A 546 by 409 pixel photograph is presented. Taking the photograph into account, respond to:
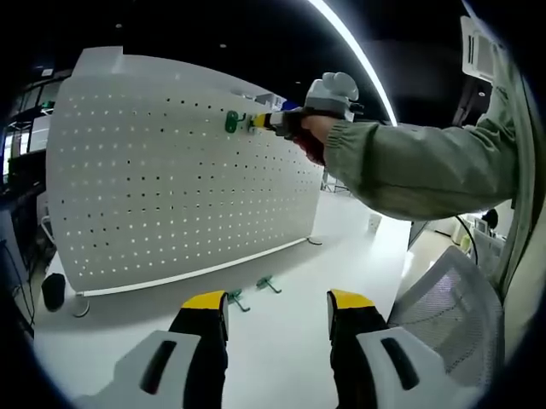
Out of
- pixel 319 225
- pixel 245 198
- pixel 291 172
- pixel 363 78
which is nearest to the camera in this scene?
pixel 245 198

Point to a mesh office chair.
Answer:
(447, 298)

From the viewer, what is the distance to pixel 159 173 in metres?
0.242

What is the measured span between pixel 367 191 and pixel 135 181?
1.050 ft

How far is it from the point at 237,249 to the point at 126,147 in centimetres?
31.7

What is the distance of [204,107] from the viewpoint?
26.0 cm

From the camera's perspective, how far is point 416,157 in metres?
0.135

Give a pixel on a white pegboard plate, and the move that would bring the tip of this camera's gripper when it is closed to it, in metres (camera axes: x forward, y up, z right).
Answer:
(171,179), offset (0.135, 0.098, -0.171)

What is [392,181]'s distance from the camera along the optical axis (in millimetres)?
158

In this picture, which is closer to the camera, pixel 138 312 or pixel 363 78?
pixel 138 312

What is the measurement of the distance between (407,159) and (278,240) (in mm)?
420

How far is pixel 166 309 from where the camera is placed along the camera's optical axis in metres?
0.227

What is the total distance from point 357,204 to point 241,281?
60.87 inches

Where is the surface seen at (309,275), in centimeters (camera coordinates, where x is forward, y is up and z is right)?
(41.2, -16.3, 7.9)

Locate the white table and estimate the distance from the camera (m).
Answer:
[281,358], 0.187 m

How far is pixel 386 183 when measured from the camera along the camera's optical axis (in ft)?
0.538

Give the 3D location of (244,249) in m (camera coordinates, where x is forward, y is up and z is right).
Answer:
(0.427, -0.099, -0.077)

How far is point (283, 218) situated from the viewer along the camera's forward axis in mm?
506

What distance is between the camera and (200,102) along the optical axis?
0.825 feet
